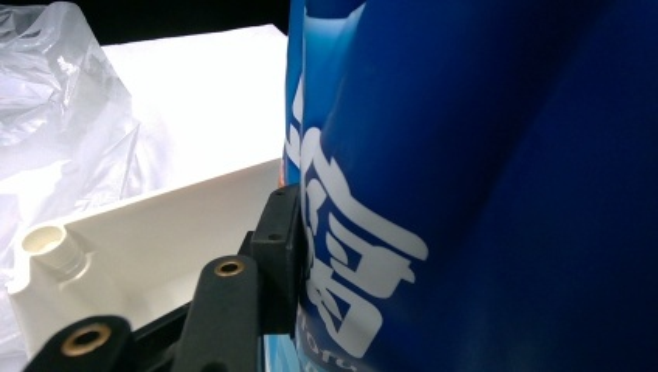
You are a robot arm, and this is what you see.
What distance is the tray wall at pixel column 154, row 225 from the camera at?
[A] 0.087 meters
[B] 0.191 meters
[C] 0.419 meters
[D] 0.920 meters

B

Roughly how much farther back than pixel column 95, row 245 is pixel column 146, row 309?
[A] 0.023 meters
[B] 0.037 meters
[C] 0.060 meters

B

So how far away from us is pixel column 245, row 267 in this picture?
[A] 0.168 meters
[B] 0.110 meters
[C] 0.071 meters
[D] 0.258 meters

C

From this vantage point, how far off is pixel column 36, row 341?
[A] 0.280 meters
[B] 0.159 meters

B

